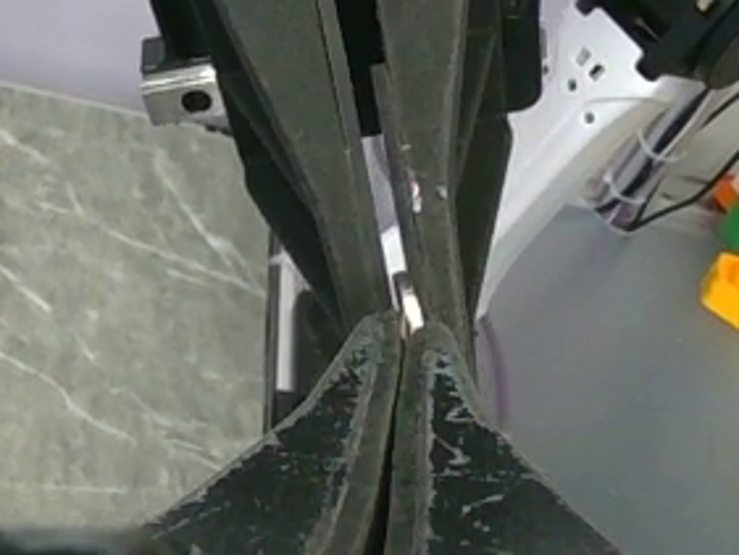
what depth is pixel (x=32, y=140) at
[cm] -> About 81.6cm
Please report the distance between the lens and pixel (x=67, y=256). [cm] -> About 76.4cm
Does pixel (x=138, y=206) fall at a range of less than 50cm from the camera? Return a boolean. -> False
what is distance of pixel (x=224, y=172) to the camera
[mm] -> About 860mm
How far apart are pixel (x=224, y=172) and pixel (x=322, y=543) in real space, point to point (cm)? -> About 79.3cm
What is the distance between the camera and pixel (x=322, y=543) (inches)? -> About 3.1in
